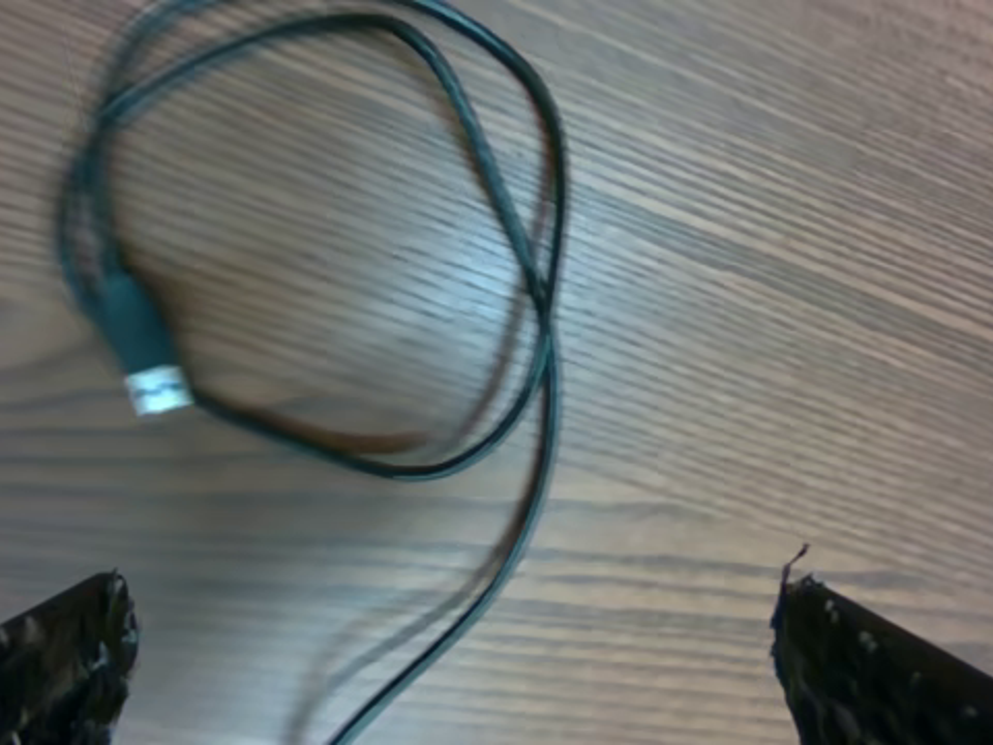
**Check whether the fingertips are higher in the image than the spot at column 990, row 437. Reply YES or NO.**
NO

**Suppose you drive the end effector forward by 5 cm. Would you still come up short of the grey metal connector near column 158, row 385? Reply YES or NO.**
YES

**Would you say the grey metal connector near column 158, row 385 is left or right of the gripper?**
Left

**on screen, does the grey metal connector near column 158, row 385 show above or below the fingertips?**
Above

